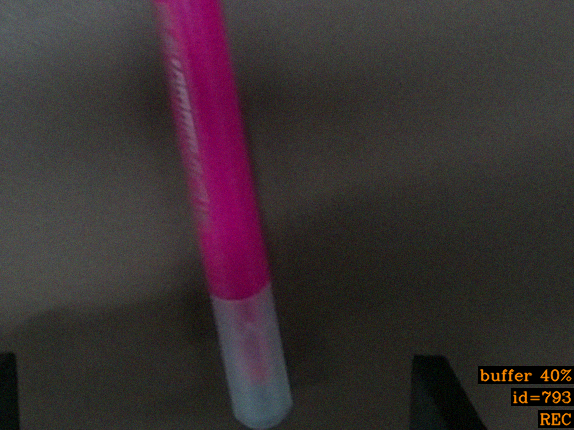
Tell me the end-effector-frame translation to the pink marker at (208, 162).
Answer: left by 1 millimeter, then up by 53 millimeters, then back by 10 millimeters
